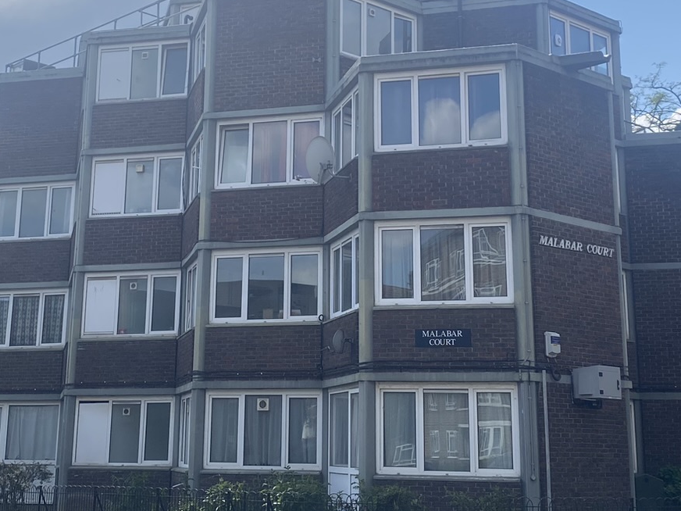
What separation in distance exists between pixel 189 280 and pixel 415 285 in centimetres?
808

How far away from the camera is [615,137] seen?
2565 cm

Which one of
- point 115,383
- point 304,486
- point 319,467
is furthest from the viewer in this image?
point 115,383

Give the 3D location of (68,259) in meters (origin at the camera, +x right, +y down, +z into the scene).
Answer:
(-7.19, 0.10, 32.32)

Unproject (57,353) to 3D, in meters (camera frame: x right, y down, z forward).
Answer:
(-7.37, 2.53, 32.07)

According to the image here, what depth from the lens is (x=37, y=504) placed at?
2725cm

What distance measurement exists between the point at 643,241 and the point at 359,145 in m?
8.63

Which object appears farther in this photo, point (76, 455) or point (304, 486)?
point (76, 455)

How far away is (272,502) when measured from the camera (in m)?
21.0

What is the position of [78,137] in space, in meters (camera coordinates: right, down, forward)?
(-7.12, -3.19, 32.93)

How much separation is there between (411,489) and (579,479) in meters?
3.07

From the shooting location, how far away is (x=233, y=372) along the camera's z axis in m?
26.2

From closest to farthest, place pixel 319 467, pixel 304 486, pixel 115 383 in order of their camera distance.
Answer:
pixel 304 486 < pixel 319 467 < pixel 115 383

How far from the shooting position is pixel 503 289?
72.5 feet

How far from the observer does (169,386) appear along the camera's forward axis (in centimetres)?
2945

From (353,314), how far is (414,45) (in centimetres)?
808

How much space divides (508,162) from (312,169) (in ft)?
15.6

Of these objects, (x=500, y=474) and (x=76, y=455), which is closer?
(x=500, y=474)

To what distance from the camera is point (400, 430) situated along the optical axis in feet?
73.2

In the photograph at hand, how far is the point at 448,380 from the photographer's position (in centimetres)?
2198

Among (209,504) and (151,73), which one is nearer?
(209,504)

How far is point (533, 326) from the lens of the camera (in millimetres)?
21922

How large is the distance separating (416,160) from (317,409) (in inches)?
229
